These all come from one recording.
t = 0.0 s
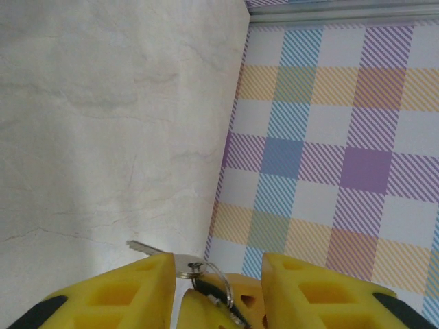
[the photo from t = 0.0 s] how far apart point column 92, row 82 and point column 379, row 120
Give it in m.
0.549
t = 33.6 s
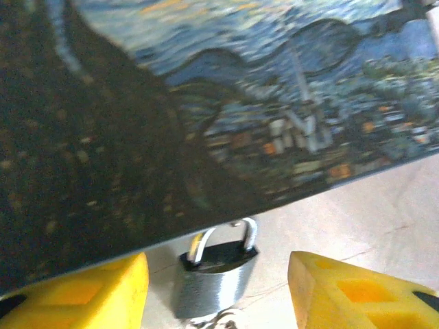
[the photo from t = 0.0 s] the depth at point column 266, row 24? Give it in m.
0.654
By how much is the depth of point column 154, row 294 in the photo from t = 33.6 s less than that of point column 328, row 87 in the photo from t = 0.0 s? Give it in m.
0.485
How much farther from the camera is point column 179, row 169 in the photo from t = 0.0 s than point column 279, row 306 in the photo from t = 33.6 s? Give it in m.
0.307
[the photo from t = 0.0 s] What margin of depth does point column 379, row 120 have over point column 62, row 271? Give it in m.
0.291
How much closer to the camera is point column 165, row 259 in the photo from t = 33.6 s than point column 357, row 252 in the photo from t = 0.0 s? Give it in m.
0.430
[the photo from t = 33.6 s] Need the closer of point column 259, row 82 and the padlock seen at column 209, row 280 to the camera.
point column 259, row 82
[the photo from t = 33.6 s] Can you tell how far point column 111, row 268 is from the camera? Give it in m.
0.077
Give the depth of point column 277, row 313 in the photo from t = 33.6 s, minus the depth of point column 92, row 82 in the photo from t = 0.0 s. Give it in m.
-0.124
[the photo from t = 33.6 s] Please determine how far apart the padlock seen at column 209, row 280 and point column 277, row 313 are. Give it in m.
0.064
